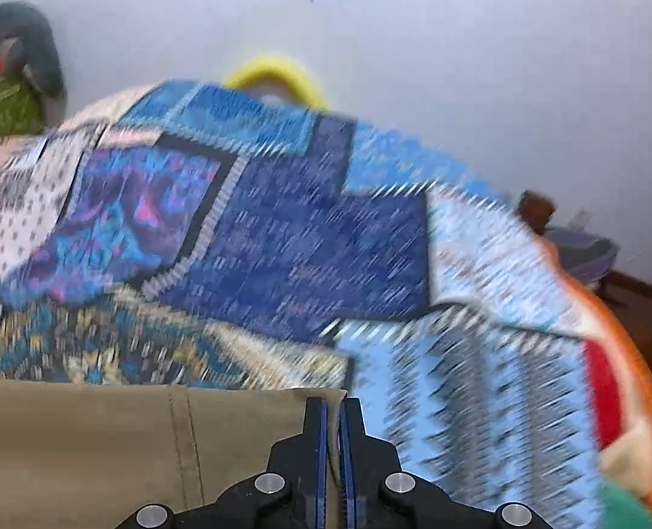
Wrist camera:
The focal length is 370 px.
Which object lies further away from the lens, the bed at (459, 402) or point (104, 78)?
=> point (104, 78)
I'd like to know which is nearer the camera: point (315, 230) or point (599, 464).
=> point (599, 464)
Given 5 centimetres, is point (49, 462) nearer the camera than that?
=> no
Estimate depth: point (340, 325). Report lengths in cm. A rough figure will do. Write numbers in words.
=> twenty-six centimetres
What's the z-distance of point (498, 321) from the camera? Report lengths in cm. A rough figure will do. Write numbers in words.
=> twenty-five centimetres
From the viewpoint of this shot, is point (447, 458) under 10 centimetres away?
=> no
